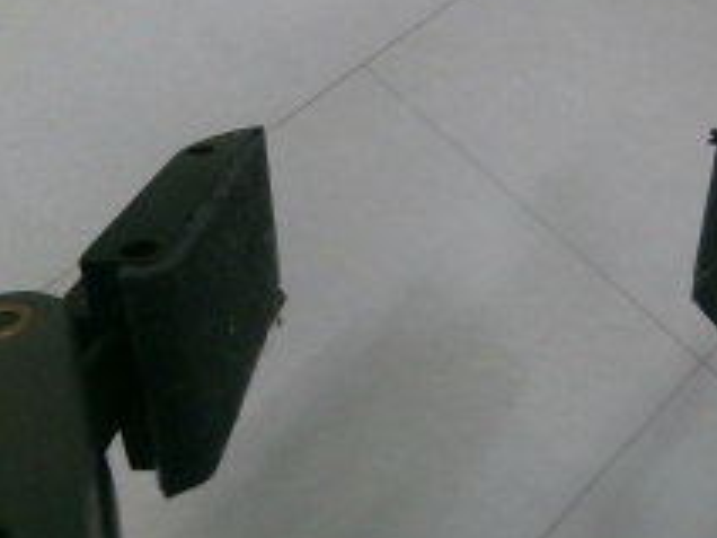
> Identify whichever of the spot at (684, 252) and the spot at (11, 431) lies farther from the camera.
The spot at (684, 252)
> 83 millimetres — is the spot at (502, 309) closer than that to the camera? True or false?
False
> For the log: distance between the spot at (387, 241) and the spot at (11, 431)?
85 millimetres
